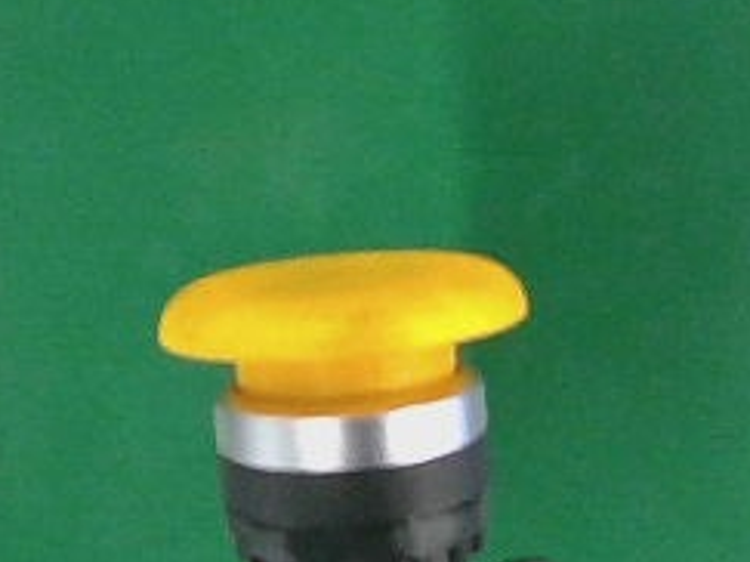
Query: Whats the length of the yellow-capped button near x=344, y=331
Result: about 3.9 centimeters
